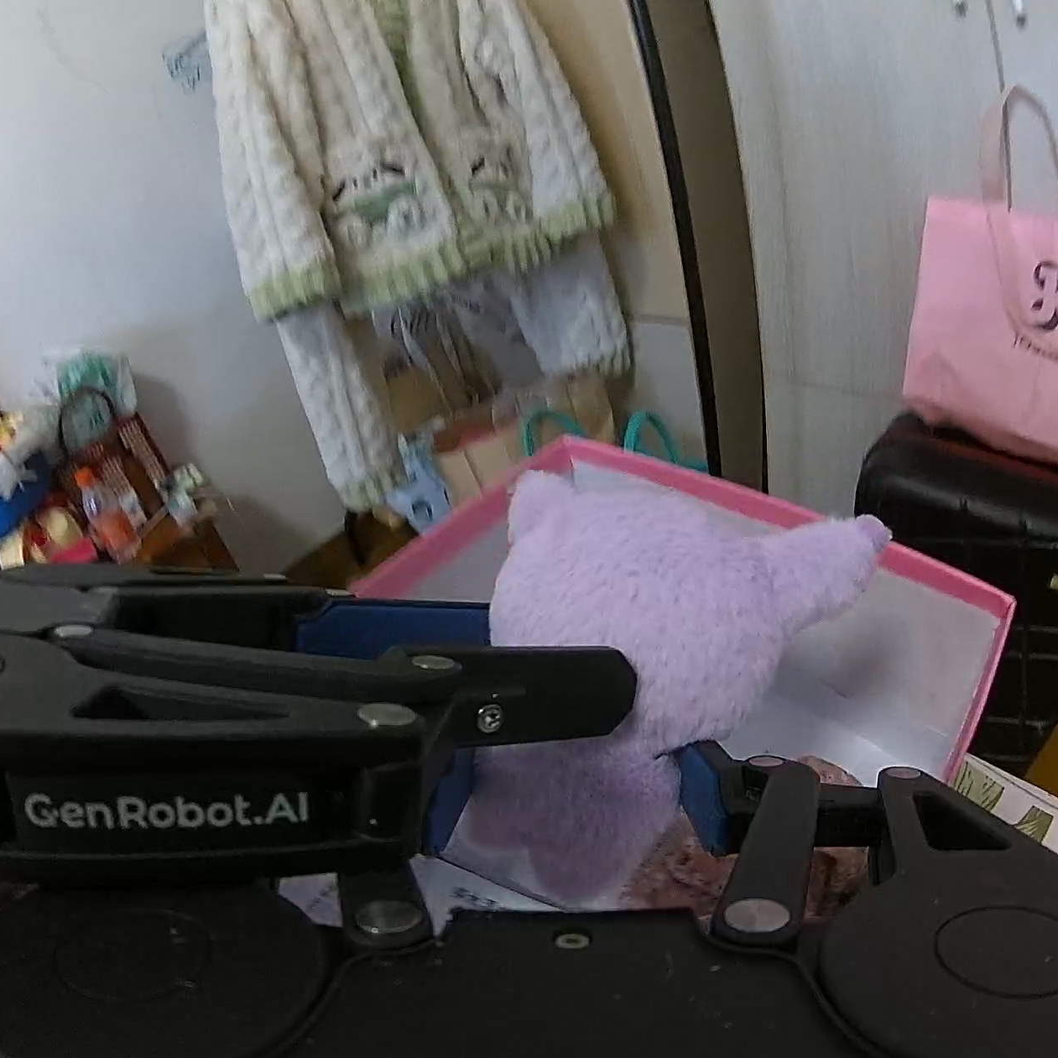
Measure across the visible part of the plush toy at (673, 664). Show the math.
Real size ≈ 8.5 cm
Edges: (639, 868), (701, 504)
Size in pixels = √((701 - 639)² + (868 - 504)²) = 369 px
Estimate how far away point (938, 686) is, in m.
0.203
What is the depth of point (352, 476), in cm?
90.2
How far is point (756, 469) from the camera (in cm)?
113.4
